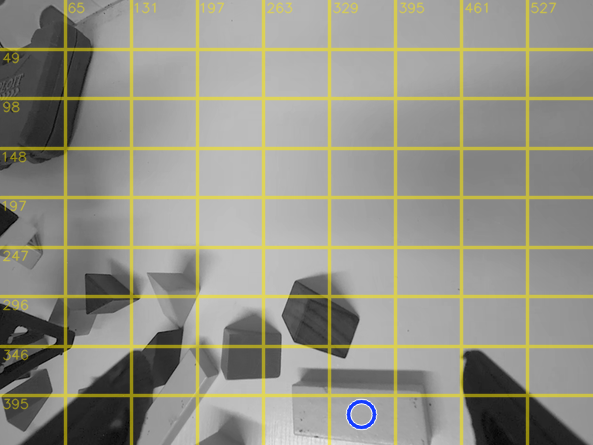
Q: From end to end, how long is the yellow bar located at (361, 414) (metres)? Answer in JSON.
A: {"answer_m": 0.087}
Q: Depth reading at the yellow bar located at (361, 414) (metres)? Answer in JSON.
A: {"answer_m": 0.203}
